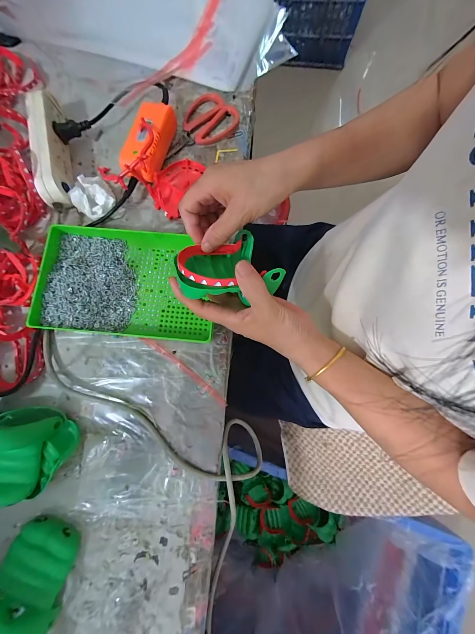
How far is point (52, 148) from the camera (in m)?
0.35
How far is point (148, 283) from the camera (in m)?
0.33
